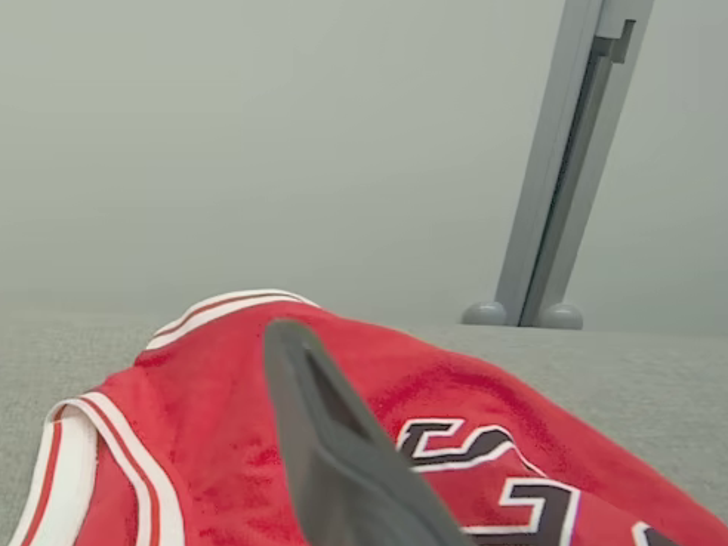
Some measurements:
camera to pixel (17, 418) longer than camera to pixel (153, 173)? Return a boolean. false
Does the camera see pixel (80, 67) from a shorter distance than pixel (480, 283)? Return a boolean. true
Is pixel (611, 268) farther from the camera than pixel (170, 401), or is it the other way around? pixel (611, 268)
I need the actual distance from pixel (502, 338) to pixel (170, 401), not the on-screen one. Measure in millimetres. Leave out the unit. 207
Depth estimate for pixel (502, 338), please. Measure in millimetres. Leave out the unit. 440
